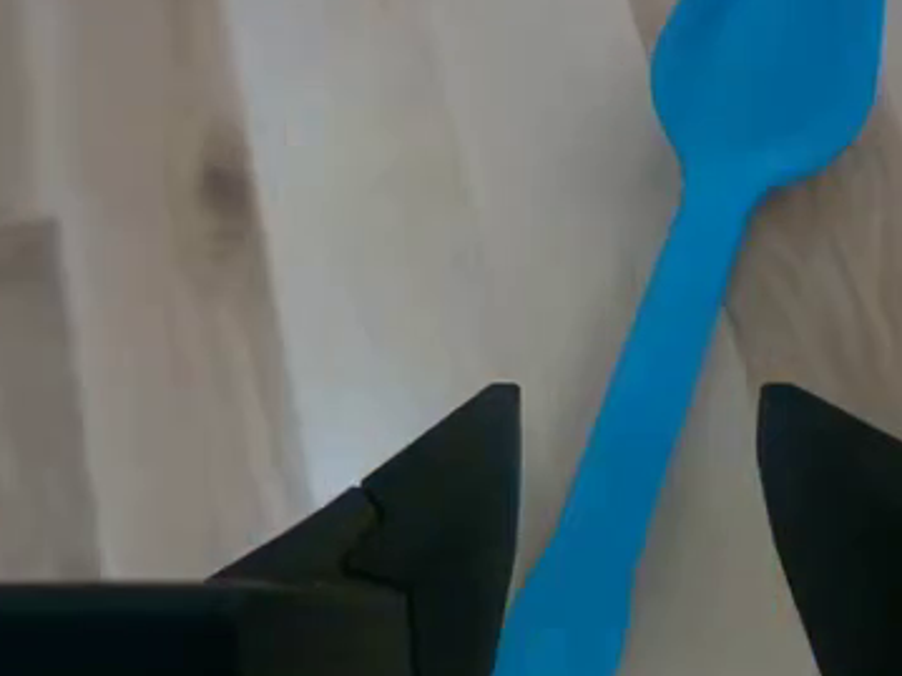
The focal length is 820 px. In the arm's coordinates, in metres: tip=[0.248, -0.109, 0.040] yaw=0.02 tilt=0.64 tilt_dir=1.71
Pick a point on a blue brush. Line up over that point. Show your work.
Blue brush: at (704, 277)
Spot straight below the gripper: (647, 450)
Error right in the image: about 0.012 m
Error up in the image: about 0.032 m
Image right, in the arm's axes = (cos(yaw), sin(yaw)) = (cos(0.02), sin(0.02)) = (1.000, 0.020)
Image up, in the arm's axes = (-sin(yaw), cos(yaw)) = (-0.020, 1.000)
Move = error right * image right + error up * image up = 0.012 * (1.000, 0.020) + 0.032 * (-0.020, 1.000) = (0.011, 0.032) m
New position = tip + move = (0.248, -0.109) + (0.011, 0.032) = (0.259, -0.077) m
Distance to move = sqrt(0.011^2 + 0.032^2) = 0.034 m
Lined up already (within 0.02 m)? 0.034 >= 0.02, so no
